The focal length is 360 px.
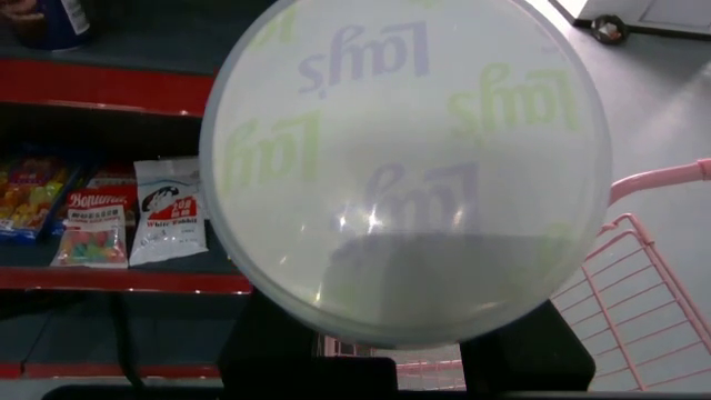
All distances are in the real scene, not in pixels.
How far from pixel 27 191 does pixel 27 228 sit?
88 millimetres

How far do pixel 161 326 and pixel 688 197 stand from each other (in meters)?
2.480

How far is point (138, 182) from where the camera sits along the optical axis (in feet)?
2.362

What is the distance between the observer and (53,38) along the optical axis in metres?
0.346

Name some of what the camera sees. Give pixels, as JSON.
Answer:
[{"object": "clear-lidded can", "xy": [406, 167]}]

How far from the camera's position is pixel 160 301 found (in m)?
1.018

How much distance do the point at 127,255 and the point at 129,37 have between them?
0.438 meters

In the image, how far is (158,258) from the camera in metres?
0.672

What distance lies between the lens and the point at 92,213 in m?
0.682

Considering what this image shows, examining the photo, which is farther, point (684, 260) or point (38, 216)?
point (684, 260)

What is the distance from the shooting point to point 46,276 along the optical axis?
65.6 cm

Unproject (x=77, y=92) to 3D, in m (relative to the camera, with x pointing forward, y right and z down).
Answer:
(0.358, -0.269, -0.111)

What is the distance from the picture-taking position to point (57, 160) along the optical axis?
75.4 cm

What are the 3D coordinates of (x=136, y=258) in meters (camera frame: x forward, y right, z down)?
(0.668, -0.391, 0.099)

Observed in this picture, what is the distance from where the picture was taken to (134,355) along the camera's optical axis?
94.8cm

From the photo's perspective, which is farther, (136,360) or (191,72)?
(136,360)

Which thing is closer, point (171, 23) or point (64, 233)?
point (171, 23)

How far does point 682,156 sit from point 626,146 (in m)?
0.344
